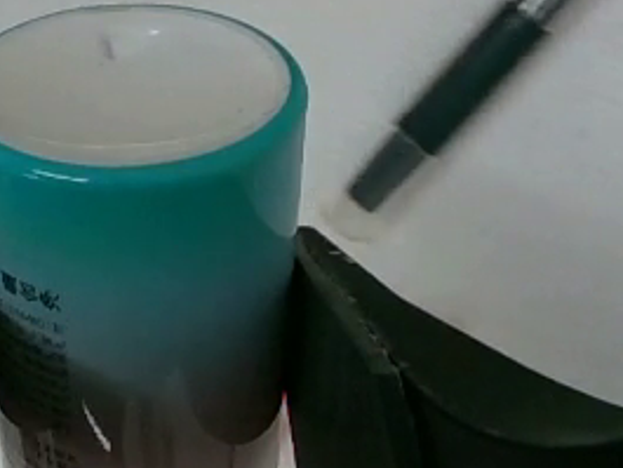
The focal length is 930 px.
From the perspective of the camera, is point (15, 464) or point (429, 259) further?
point (429, 259)

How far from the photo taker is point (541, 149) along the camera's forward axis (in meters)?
0.293

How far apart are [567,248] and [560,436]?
240mm

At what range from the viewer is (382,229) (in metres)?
0.308

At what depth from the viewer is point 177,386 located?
116 millimetres

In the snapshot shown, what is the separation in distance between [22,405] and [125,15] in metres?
0.055

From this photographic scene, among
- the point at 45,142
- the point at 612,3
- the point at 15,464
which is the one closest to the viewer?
the point at 45,142

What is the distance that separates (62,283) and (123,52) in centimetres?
3.3

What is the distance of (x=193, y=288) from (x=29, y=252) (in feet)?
0.063

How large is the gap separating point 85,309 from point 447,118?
0.631ft

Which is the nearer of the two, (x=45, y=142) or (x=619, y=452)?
(x=619, y=452)

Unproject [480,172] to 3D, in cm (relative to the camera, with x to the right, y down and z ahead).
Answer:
(5.1, -2.0, 29.8)

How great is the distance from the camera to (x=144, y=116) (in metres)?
0.107

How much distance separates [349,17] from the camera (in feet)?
0.951

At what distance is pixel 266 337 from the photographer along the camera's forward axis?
0.405 ft

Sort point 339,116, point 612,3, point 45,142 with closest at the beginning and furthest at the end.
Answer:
point 45,142
point 612,3
point 339,116

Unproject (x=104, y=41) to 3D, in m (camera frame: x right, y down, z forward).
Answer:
(-0.027, -0.026, 0.120)

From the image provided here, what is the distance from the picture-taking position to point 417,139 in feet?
0.934

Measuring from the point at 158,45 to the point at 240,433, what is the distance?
0.053m

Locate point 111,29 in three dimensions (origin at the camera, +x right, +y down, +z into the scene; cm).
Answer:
(-2.7, -2.8, 12.2)

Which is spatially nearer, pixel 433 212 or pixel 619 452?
pixel 619 452

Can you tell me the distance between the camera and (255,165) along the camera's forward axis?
0.341 ft

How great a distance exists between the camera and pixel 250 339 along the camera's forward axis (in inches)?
4.72
